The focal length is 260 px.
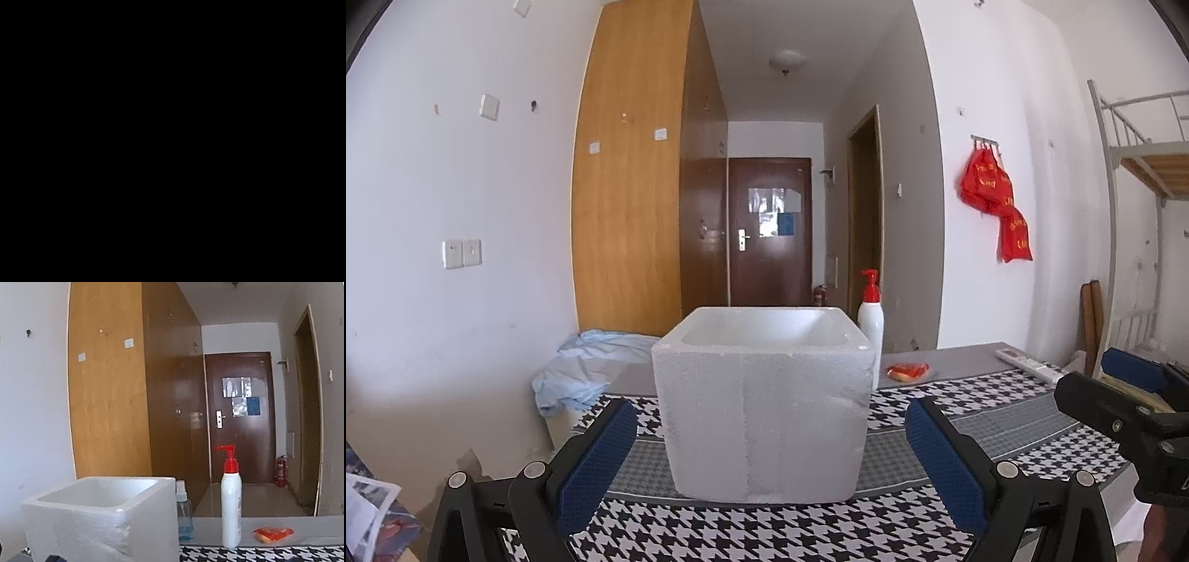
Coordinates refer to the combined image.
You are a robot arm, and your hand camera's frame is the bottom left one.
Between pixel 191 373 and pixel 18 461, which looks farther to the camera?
pixel 191 373

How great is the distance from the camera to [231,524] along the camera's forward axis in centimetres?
44.5

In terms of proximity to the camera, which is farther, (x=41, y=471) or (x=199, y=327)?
(x=199, y=327)

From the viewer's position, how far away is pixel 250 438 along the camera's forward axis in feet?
12.508

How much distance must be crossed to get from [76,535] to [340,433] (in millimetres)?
1764

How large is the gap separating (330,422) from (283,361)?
1932 millimetres

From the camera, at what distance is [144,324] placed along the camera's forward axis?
161.6cm

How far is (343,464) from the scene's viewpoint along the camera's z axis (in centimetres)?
143.1

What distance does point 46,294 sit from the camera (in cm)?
148.7

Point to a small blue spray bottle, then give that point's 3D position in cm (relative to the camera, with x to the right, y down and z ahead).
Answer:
[184, 511], at (2.5, 18.1, 50.3)

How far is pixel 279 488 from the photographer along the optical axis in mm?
3348

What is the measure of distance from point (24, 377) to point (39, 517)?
1.311 meters

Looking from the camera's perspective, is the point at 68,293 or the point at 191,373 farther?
the point at 191,373

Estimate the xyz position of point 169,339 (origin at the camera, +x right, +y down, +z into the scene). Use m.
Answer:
(-0.017, -0.725, 2.158)

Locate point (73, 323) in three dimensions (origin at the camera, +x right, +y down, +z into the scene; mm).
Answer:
(-705, -758, 1717)

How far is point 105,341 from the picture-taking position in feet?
5.406

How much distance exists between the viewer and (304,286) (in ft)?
6.394

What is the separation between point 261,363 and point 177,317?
1826 millimetres
